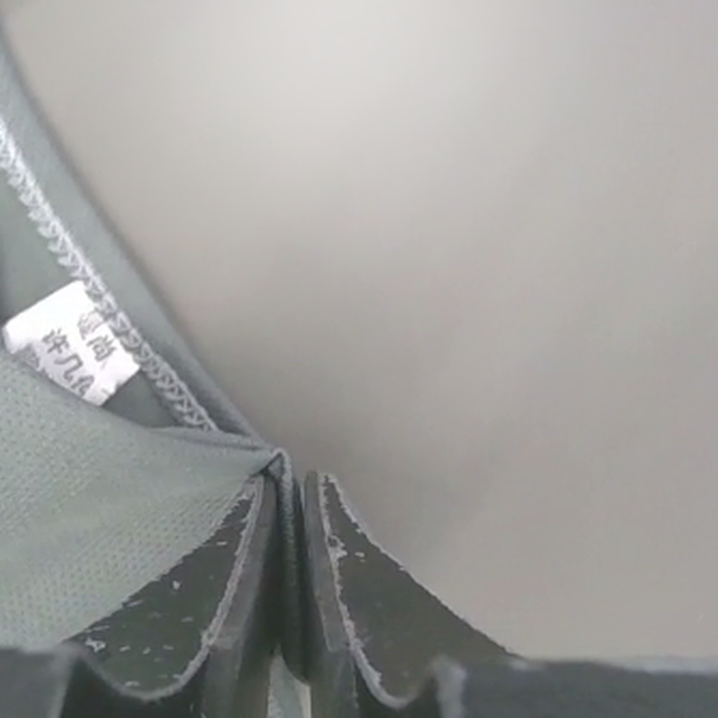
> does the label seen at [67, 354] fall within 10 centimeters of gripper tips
Yes.
